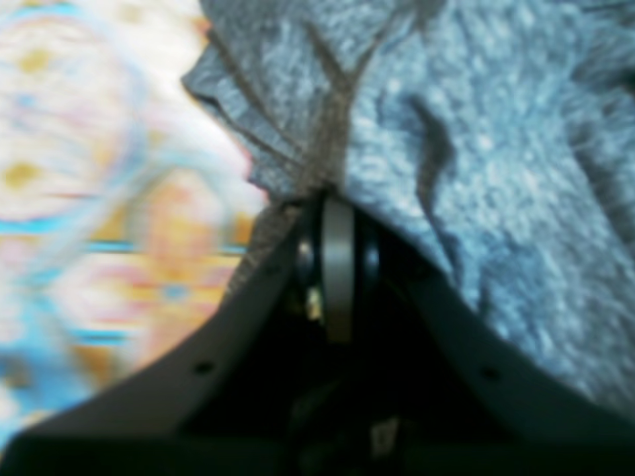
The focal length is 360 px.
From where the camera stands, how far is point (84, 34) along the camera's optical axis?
14.4cm

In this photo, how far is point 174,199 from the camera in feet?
0.45

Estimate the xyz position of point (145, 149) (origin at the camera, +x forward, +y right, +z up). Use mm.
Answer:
(140, -64, 33)

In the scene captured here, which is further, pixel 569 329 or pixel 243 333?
pixel 569 329

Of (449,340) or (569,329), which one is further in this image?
(569,329)

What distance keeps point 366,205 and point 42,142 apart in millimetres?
127

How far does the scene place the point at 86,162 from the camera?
14.1 centimetres

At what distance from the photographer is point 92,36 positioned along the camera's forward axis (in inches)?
5.65

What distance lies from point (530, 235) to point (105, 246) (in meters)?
0.15

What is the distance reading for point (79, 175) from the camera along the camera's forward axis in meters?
0.14

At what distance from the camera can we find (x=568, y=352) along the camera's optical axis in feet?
0.38

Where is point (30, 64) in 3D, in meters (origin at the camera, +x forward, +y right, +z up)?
(0.145, -0.108, 0.066)

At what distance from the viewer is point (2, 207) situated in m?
0.14

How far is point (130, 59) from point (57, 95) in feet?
0.10

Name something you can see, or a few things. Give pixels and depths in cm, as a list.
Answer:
- patterned table [20, 132]: 14.3 cm
- grey knit t-shirt [517, 198]: 11.5 cm

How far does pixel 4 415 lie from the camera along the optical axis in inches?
5.42

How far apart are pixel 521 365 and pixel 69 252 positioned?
0.492 feet
